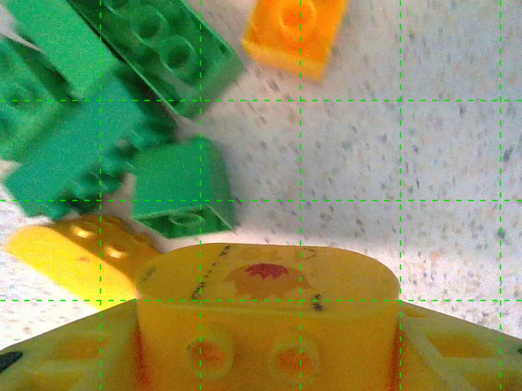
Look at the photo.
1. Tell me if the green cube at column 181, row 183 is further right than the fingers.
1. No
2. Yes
1
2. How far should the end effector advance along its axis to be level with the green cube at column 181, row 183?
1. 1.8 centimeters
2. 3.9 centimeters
2
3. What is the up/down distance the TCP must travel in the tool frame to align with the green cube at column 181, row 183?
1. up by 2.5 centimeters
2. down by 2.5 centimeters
1
